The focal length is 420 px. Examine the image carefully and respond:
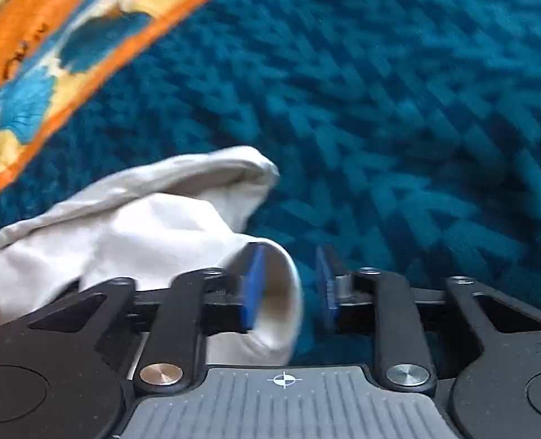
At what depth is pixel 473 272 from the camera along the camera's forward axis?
0.161 metres

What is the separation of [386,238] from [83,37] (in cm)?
50.7

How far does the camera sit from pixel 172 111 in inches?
13.04

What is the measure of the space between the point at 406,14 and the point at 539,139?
0.166 meters

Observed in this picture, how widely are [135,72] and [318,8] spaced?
0.195 metres

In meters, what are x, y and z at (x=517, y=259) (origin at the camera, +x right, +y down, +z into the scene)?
(0.103, 0.020, 0.155)

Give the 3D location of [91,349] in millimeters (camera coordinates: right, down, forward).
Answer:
(-31, 23, 66)

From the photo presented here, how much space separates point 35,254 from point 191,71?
205 millimetres

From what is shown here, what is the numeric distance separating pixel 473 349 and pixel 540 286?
0.111 meters

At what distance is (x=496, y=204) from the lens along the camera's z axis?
0.554 ft

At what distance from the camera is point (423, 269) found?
17.4 cm

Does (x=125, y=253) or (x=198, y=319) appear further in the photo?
(x=125, y=253)

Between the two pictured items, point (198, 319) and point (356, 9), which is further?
point (356, 9)

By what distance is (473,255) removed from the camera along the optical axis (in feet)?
0.540

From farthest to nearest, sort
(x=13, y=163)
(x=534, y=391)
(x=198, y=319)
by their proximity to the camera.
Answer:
(x=13, y=163) → (x=198, y=319) → (x=534, y=391)

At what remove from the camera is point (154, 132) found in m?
0.332

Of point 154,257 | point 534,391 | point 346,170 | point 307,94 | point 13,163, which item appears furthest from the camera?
point 13,163

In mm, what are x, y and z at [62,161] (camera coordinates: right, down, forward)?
(-211, -52, 383)

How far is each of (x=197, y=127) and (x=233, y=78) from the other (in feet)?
0.169

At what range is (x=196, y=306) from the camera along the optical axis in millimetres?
83

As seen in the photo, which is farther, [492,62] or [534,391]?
[492,62]

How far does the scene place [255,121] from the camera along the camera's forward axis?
11.54 inches

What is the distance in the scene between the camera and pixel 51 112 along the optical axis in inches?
17.76
